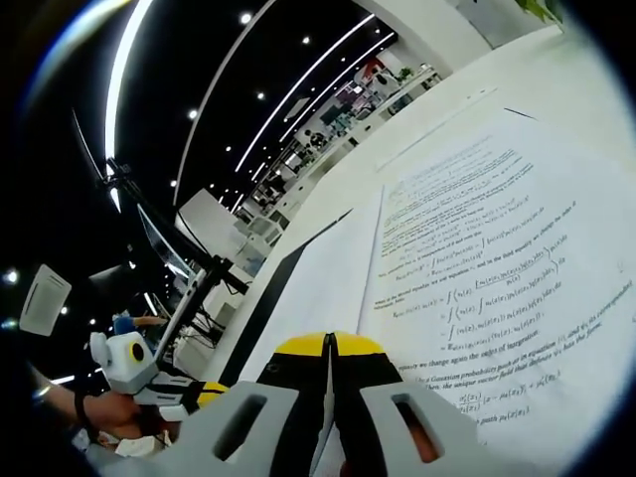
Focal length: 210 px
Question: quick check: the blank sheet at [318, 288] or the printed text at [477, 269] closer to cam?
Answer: printed text

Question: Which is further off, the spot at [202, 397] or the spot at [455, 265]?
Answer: spot at [202, 397]

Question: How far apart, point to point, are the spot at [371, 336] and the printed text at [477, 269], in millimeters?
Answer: 69

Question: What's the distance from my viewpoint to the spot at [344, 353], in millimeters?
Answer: 84

